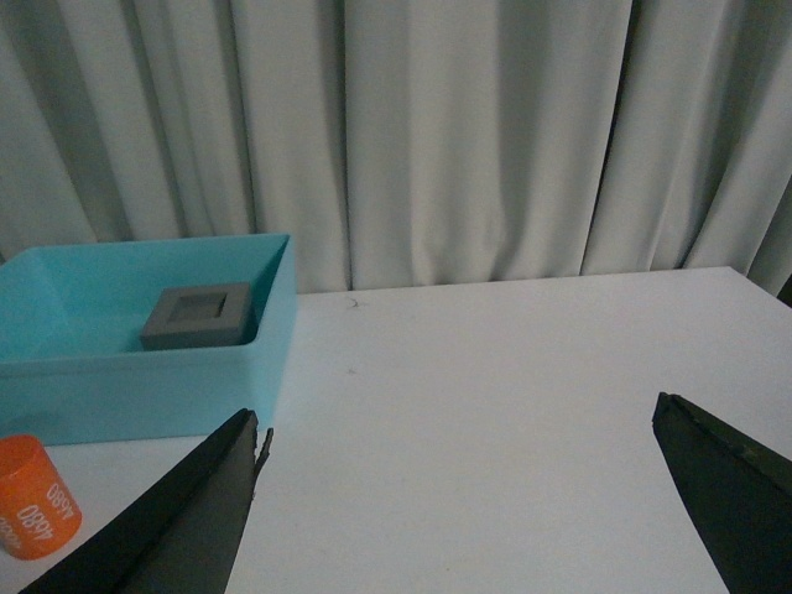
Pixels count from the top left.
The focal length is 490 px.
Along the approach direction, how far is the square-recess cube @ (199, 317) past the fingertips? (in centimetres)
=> About 32.8 cm.
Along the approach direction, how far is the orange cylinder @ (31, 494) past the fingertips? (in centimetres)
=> About 14.5 cm.
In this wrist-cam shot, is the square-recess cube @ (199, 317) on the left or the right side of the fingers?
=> Left.
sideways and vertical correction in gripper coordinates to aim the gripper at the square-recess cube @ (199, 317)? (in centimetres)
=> Left 19.9 cm, down 18.0 cm.
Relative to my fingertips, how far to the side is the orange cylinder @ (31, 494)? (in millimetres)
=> Left 256 mm.
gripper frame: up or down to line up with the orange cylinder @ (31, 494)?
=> Down.
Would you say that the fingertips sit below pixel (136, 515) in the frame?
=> No.
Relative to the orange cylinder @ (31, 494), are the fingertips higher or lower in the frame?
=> Higher.
